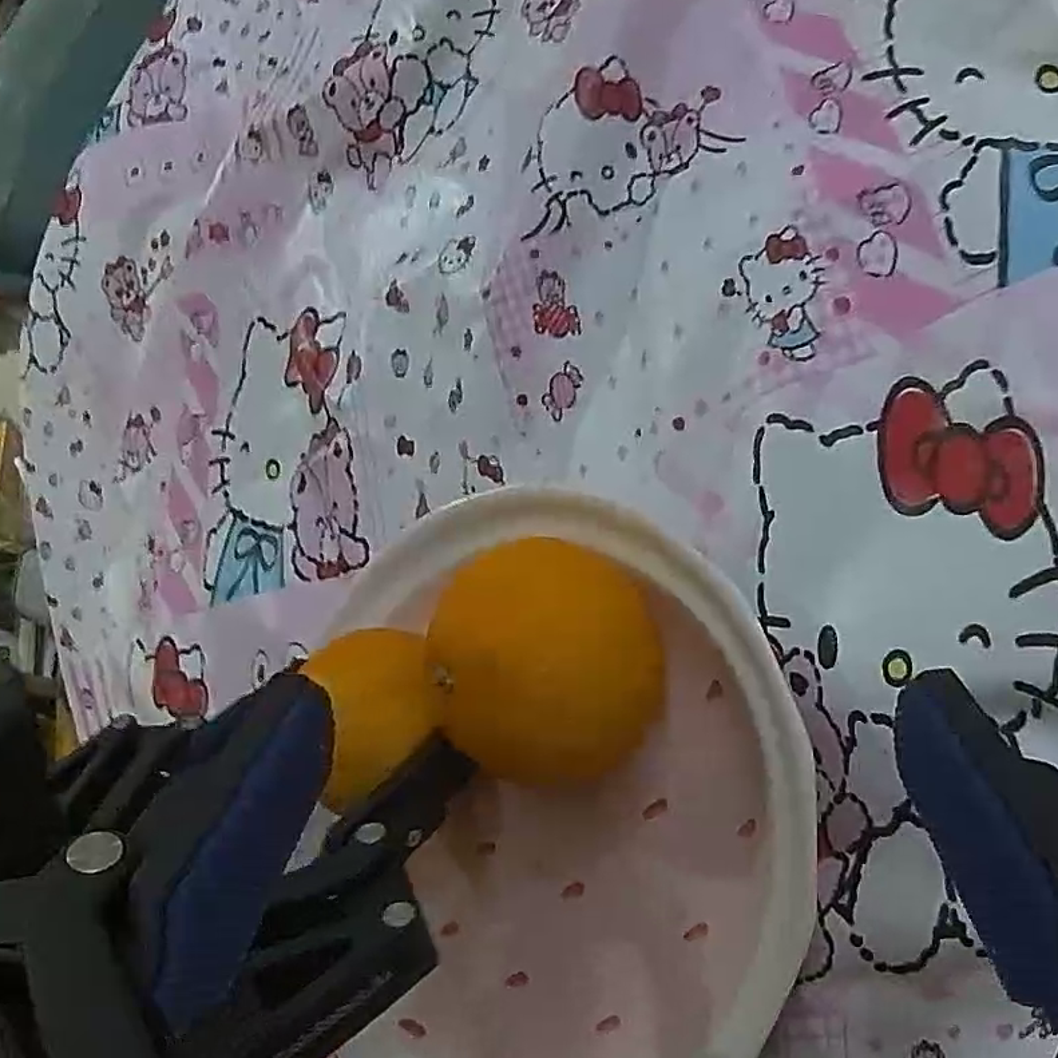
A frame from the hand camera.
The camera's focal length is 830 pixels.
Question: Based on the image, is the orange at pixel (546, 645) less than 3.3 cm across? Write 1 for yes and 0 for no.
Answer: 0

Question: For the orange at pixel (546, 645) to reach the pink plate at pixel (619, 928), which vertical direction in the image does it need to move?
Answer: down

